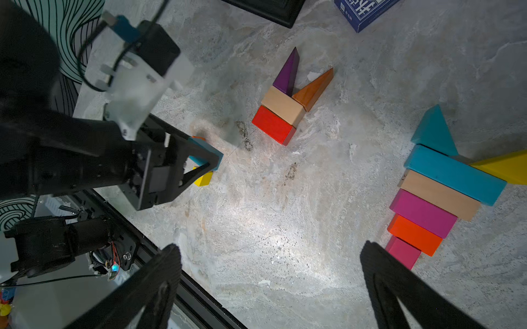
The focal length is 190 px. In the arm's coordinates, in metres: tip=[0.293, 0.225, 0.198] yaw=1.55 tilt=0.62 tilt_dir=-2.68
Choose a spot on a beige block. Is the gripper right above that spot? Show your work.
Beige block: at (453, 201)
Spot straight below the gripper: (309, 210)
Error right in the image ~ 0.166 m
Error up in the image ~ 0.019 m
Image right, in the arm's axes = (cos(yaw), sin(yaw)) = (cos(1.55), sin(1.55)) = (0.021, 1.000)
Image up, in the arm's axes = (-sin(yaw), cos(yaw)) = (-1.000, 0.021)
Move = error right * image right + error up * image up = 0.166 * (0.021, 1.000) + 0.019 * (-1.000, 0.021) = (-0.016, 0.166) m
Target = tip + move = (0.293, 0.225) + (-0.016, 0.166) = (0.277, 0.391) m
Distance to move = sqrt((-0.016)**2 + 0.166**2) = 0.167 m
Lined up (within 0.02 m)? 0.167 >= 0.02, so no
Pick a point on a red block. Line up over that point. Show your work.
Red block: at (268, 121)
Spot straight below the gripper: (309, 210)
Error right in the image ~ -0.056 m
Error up in the image ~ 0.122 m
Image right, in the arm's axes = (cos(yaw), sin(yaw)) = (cos(1.55), sin(1.55)) = (0.021, 1.000)
Image up, in the arm's axes = (-sin(yaw), cos(yaw)) = (-1.000, 0.021)
Move = error right * image right + error up * image up = -0.056 * (0.021, 1.000) + 0.122 * (-1.000, 0.021) = (-0.123, -0.053) m
Target = tip + move = (0.293, 0.225) + (-0.123, -0.053) = (0.170, 0.172) m
Distance to move = sqrt((-0.123)**2 + (-0.053)**2) = 0.134 m
Lined up before the move (within 0.02 m)? 0.134 >= 0.02, so no
